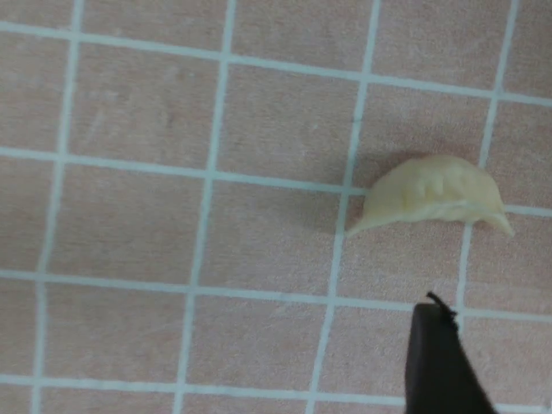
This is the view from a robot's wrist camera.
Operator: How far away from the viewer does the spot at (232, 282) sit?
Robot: 185 millimeters.
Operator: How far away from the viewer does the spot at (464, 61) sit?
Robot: 180 millimeters.
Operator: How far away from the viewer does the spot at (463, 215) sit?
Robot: 186 millimeters.
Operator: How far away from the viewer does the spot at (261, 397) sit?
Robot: 190 millimeters.
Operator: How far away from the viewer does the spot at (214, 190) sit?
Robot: 181 millimeters.
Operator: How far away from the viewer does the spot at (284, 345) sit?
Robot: 188 millimeters.
